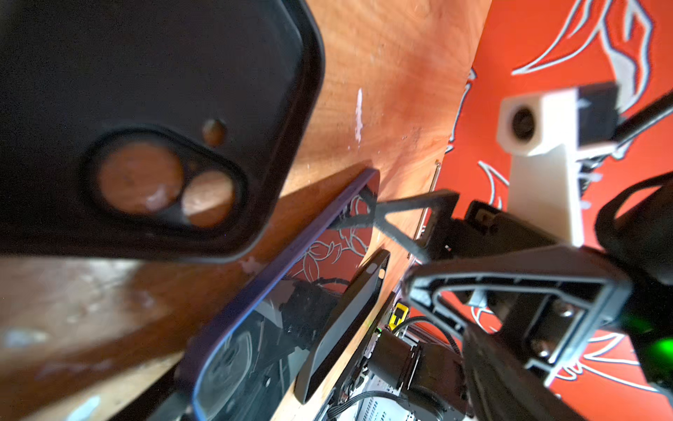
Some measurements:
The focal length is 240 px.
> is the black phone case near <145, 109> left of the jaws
Yes
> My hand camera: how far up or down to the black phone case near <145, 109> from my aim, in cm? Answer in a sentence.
On the wrist cam picture, the black phone case near <145, 109> is away from where the fingers aim, vertically, by 8.2cm up.
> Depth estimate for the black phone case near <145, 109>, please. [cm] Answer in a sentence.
The black phone case near <145, 109> is at a depth of 5.0cm.
